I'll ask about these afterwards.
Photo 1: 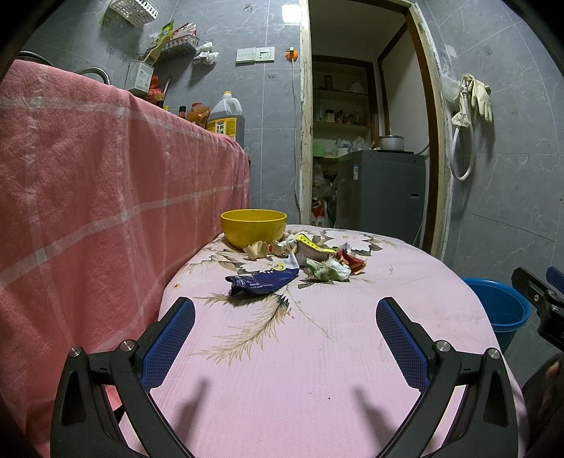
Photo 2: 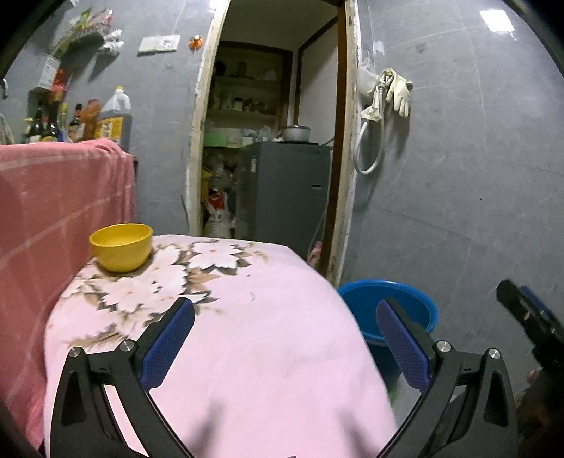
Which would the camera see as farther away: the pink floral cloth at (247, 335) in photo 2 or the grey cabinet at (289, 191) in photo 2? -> grey cabinet
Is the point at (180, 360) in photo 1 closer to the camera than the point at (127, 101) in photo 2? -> yes
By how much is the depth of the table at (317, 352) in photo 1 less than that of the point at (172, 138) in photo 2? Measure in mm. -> 508
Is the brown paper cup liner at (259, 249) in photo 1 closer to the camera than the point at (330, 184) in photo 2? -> yes
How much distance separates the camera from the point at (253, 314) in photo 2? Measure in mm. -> 275
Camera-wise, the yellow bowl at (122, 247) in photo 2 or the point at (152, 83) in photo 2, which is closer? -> yellow bowl at (122, 247) in photo 2
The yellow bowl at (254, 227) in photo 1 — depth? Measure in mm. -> 386
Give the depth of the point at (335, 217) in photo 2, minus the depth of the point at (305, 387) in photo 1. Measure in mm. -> 956
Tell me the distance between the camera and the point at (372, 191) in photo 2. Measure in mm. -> 1008
